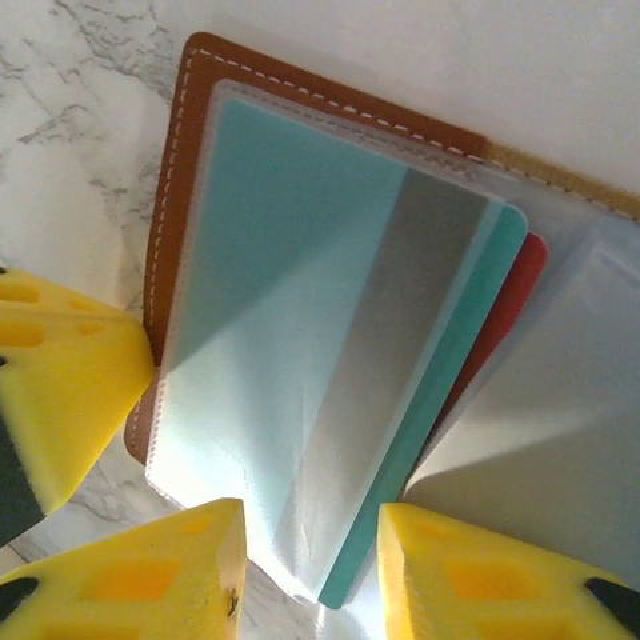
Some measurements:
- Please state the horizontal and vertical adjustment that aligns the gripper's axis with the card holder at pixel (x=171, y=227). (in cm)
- Shift 3.0 centimeters to the left and 4.4 centimeters up.
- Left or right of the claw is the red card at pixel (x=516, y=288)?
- Right.
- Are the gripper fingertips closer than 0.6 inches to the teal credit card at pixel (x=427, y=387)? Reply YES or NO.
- NO.
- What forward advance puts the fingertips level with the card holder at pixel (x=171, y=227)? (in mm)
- Roughly 39 millimeters.
